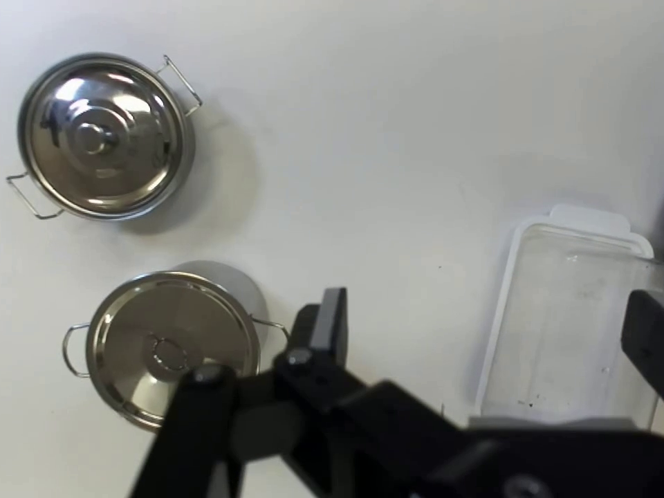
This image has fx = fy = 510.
1. How far should the jaws open to grab the small steel lid @ <106, 140>? Reply in plain English.
Around 9.5 centimetres across.
2. Now find how far the small steel lid @ <106, 140> is from the shorter silver pot @ <171, 324>. Reply in plain English.
It's about 11.4 centimetres.
3. What is the distance between the camera and the small steel lid @ <106, 140>? Reply in plain English.
Depth: 29.6 centimetres.
